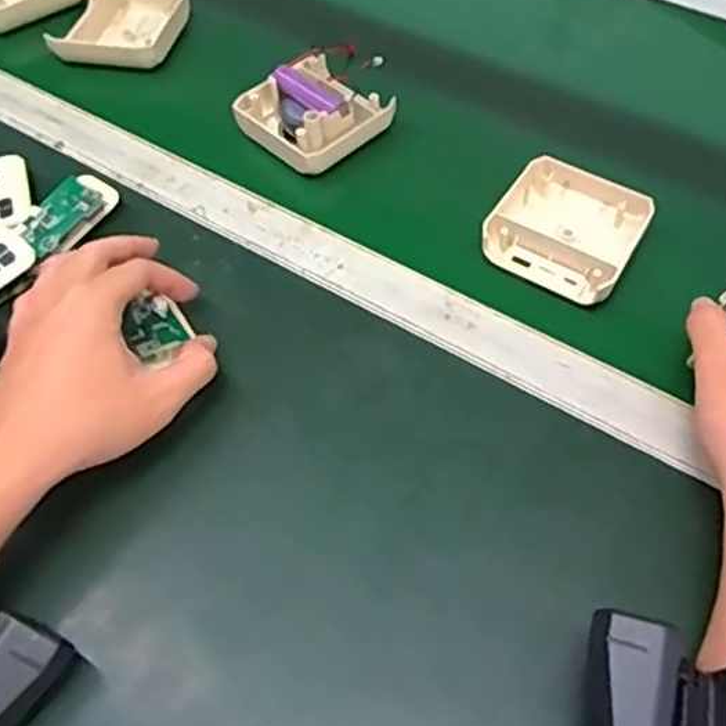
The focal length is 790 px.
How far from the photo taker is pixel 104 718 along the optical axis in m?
0.390

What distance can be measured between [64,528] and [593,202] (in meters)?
0.376

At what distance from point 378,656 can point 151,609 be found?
110 millimetres

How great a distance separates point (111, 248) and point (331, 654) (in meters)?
0.248

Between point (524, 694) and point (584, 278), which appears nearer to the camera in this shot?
point (524, 694)

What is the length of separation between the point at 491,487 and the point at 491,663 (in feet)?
0.272

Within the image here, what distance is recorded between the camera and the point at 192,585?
41.6 centimetres

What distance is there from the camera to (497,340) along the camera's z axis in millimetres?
479

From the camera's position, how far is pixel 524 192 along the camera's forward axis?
0.537 m

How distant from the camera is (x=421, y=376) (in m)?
0.467

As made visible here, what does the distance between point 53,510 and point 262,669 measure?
140 mm

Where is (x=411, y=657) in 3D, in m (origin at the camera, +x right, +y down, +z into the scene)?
(0.025, 0.132, 0.393)

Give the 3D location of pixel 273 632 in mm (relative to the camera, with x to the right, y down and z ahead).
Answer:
(-39, 122, 404)

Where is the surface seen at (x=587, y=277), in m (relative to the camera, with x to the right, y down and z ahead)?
(0.143, -0.055, 0.488)

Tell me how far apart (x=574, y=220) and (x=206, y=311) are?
251mm

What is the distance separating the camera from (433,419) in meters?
0.453

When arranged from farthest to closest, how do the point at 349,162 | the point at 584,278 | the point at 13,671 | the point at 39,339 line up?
the point at 349,162
the point at 584,278
the point at 39,339
the point at 13,671

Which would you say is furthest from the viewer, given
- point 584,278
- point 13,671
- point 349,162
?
point 349,162

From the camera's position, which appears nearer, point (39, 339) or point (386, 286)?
point (39, 339)

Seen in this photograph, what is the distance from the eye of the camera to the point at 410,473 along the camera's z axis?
0.438 metres

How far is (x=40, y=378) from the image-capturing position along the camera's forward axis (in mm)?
398

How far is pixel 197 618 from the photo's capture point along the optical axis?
409 mm

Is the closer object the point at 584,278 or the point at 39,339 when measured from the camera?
the point at 39,339
